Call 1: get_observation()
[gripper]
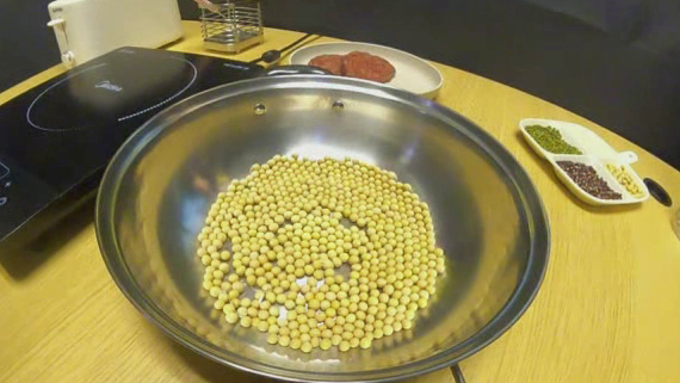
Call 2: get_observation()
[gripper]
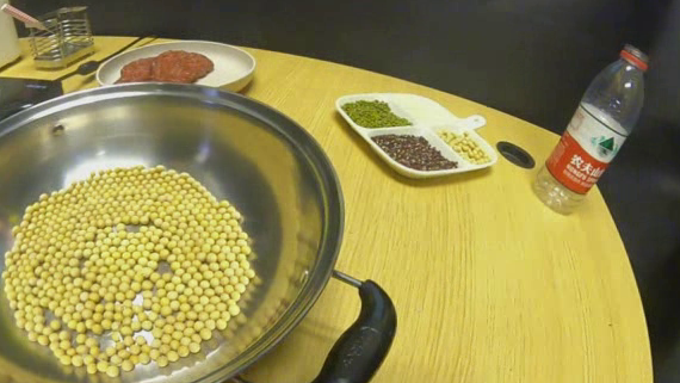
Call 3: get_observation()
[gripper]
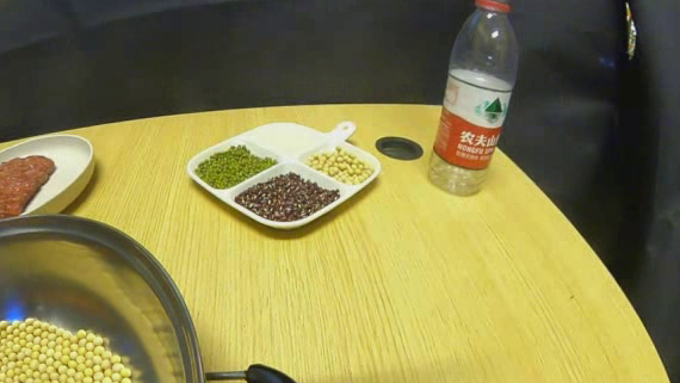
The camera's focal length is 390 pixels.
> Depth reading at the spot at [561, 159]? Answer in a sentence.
As far as I can tell, the spot at [561, 159] is 63.5 centimeters from the camera.
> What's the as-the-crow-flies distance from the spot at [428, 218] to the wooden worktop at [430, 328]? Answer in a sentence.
A straight line from the spot at [428, 218] to the wooden worktop at [430, 328] would be 12.9 centimeters long.
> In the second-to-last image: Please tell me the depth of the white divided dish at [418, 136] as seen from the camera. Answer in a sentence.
The distance from the camera to the white divided dish at [418, 136] is 42.4 centimeters.
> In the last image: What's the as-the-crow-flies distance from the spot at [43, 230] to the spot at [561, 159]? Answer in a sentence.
The estimated distance from the spot at [561, 159] to the spot at [43, 230] is 75.8 centimeters.
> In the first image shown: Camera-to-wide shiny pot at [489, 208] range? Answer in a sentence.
Seen from the camera, the wide shiny pot at [489, 208] lies at a depth of 25.7 centimeters.
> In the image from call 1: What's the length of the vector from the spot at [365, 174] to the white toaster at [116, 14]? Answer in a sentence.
The segment joining the spot at [365, 174] and the white toaster at [116, 14] has a length of 48.7 centimeters.
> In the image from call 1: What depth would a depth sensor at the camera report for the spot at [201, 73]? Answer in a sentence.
The estimated depth of the spot at [201, 73] from the camera is 38.8 centimeters.
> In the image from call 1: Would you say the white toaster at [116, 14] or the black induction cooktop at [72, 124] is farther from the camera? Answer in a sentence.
Comparing the black induction cooktop at [72, 124] and the white toaster at [116, 14], the more distant object is the white toaster.
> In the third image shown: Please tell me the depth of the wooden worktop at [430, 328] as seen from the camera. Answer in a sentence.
Relative to the camera, the wooden worktop at [430, 328] sits at a depth of 24.1 centimeters.
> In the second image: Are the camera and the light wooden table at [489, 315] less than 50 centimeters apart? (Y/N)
Y
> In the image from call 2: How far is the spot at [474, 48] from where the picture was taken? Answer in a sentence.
In camera coordinates, the spot at [474, 48] has a depth of 55.7 centimeters.
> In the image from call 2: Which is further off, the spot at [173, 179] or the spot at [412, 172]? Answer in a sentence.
Of the pair the spot at [173, 179] and the spot at [412, 172], the one farther out is the spot at [412, 172].
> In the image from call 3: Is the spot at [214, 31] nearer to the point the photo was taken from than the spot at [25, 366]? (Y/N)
N
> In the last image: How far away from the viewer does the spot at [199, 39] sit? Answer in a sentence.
From where the picture was taken, the spot at [199, 39] is about 48.9 centimeters away.
